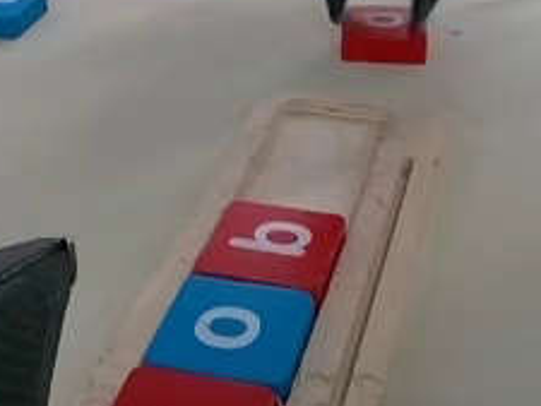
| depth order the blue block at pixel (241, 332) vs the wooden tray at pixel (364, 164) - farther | The wooden tray. |
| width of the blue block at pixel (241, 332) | 3.3 centimeters. |
